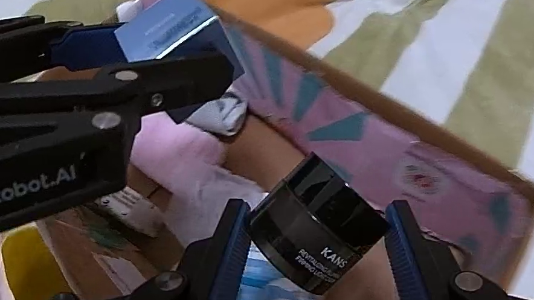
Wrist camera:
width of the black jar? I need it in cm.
3.3 centimetres.

